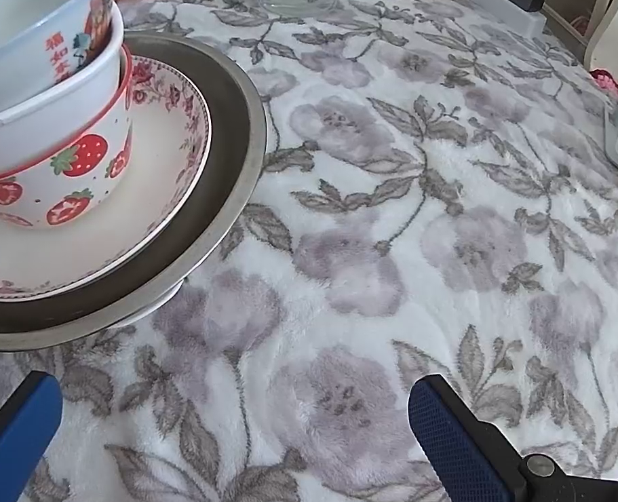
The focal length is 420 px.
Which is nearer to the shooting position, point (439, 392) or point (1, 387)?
point (439, 392)

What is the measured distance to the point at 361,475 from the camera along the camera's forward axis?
170 mm

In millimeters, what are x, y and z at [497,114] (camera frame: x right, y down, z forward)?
(164, -113, 316)

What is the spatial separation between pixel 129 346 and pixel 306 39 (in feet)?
0.995

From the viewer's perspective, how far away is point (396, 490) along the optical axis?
0.548 feet

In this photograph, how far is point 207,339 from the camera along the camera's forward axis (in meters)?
0.198

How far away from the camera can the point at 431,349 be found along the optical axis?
0.206m

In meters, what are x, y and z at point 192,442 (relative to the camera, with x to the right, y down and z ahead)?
(-0.050, 0.088, 0.171)

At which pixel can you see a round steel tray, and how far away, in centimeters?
(224,155), 19.5 centimeters

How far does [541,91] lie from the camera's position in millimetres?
351

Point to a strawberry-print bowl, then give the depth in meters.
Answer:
(82, 175), 0.160 meters

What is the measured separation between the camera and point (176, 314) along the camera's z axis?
0.666 ft

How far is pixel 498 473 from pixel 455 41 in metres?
0.423

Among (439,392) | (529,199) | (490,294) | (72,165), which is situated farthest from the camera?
(529,199)

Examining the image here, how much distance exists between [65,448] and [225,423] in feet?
0.264

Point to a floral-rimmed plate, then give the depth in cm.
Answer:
(62,249), 18.3 cm

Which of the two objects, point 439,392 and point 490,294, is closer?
point 439,392

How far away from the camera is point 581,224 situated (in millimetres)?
264

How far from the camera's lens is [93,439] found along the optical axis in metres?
0.164

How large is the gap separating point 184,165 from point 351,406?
0.148 meters

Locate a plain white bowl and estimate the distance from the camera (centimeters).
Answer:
(34, 121), 12.1 centimeters
